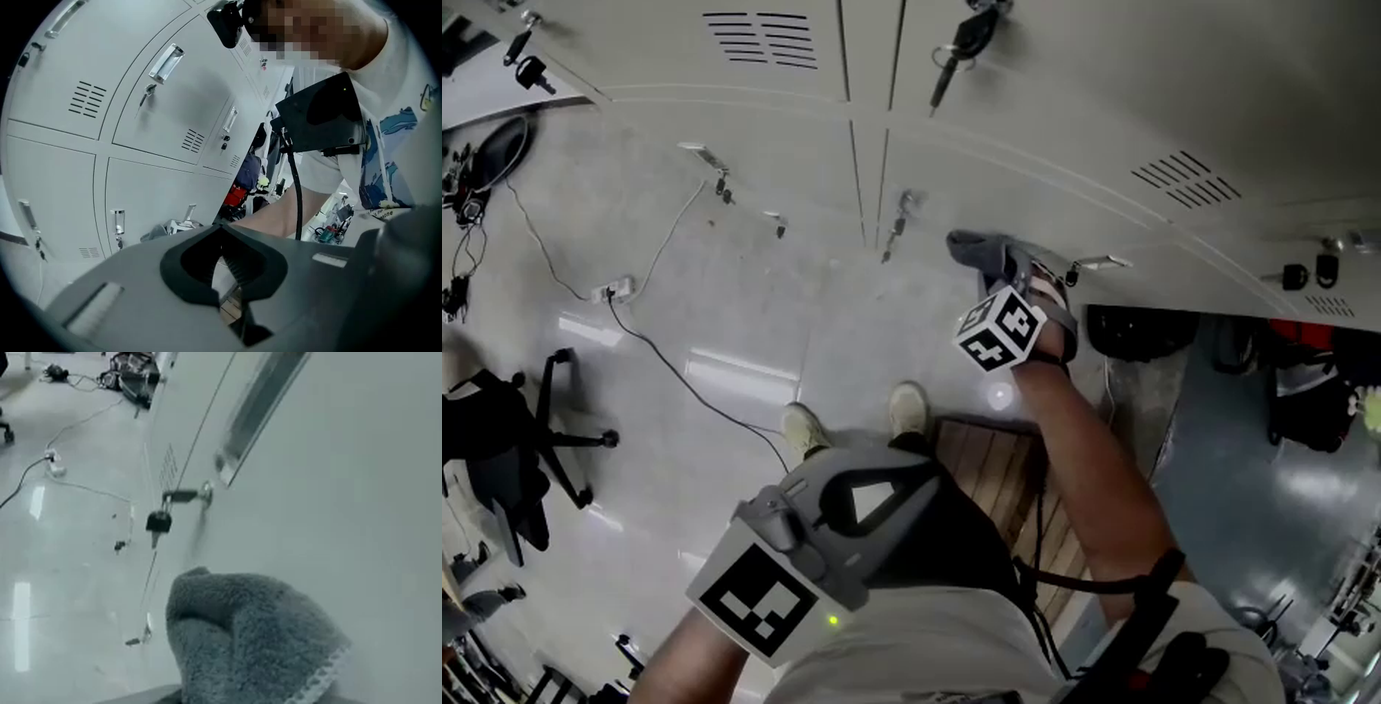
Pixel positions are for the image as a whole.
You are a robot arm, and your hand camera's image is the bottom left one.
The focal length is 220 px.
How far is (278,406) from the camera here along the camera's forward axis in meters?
0.115

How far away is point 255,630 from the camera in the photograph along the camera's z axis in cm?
7.6

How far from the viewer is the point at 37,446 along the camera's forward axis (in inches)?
40.66

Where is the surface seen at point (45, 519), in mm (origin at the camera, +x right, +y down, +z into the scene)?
(-704, -61, 797)

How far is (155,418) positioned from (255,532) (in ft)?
1.173

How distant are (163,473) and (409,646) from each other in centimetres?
31.6

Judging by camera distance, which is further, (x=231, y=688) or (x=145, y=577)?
(x=145, y=577)

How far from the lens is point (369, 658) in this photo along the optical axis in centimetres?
6.4

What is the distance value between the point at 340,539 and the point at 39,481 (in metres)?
1.216

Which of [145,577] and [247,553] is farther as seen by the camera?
[145,577]

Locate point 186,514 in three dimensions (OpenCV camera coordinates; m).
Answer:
(-0.034, -0.014, 0.223)

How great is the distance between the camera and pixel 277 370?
0.381 feet

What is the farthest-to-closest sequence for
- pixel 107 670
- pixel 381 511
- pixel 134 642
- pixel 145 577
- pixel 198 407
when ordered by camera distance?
pixel 107 670 > pixel 134 642 > pixel 145 577 > pixel 198 407 > pixel 381 511

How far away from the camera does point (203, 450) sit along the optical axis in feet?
0.644

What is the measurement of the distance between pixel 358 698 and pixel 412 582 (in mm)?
52

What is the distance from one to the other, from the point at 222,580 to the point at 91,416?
5.654ft

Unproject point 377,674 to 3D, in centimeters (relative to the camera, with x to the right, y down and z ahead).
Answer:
(5.7, 5.2, 6.0)

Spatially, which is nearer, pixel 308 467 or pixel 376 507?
pixel 376 507

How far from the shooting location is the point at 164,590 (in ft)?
0.956

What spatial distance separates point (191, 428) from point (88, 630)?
68.3cm

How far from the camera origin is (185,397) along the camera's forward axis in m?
0.251

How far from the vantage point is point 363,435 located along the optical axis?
0.244 feet

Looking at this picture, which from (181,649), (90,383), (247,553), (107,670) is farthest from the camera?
(90,383)
